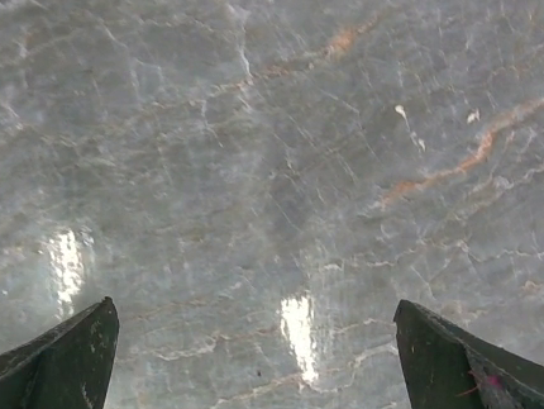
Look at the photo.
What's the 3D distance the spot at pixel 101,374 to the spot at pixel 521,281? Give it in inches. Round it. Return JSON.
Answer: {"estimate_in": 11}
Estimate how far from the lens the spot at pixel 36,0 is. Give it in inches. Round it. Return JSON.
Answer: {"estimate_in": 12}
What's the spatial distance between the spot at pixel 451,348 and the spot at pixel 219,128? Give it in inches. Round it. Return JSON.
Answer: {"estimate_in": 9}
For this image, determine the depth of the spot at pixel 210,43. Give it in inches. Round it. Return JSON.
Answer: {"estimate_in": 12}
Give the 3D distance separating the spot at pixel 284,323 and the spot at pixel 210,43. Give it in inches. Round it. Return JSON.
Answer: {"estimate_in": 7}
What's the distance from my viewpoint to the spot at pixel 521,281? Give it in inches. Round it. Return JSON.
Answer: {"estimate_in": 13}
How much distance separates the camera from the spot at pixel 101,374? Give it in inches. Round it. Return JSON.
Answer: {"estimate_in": 5}
